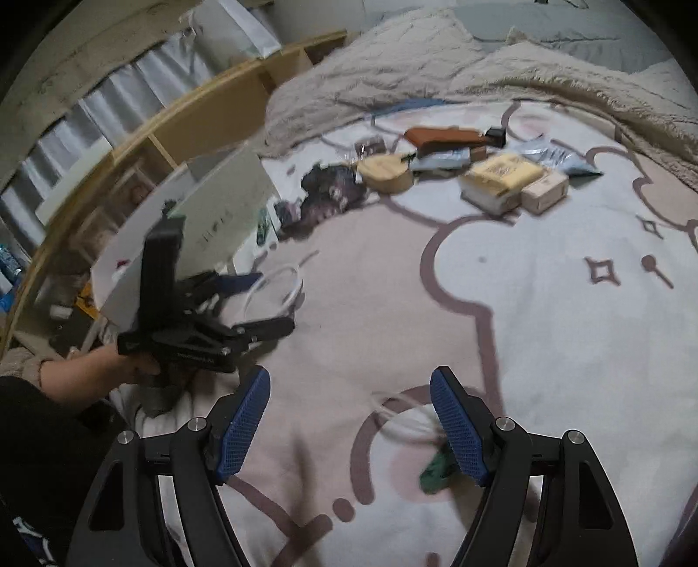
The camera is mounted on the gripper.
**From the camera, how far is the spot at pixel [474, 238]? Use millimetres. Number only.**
197

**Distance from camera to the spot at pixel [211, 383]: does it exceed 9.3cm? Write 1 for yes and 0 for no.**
1

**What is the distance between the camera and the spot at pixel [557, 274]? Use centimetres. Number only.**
14.6

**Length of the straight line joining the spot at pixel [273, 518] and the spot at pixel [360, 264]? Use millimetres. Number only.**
208

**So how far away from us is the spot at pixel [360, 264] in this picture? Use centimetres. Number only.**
23.5

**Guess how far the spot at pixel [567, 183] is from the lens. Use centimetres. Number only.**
17.0

